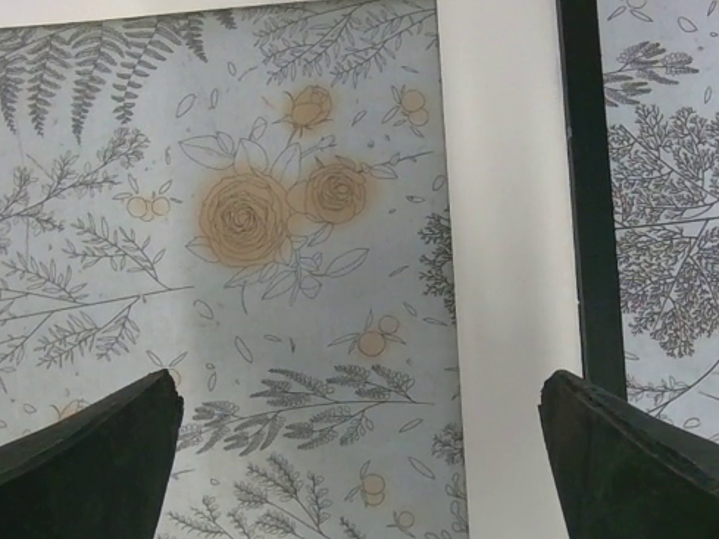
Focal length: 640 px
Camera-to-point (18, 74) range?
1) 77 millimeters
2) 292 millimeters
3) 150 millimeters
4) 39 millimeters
2)
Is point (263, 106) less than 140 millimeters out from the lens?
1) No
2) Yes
1)
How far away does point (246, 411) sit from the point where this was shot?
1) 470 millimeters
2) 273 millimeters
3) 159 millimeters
2)
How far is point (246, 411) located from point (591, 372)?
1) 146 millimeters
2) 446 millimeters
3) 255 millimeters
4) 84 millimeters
1)
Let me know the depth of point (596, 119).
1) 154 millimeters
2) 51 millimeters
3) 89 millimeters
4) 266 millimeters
4)
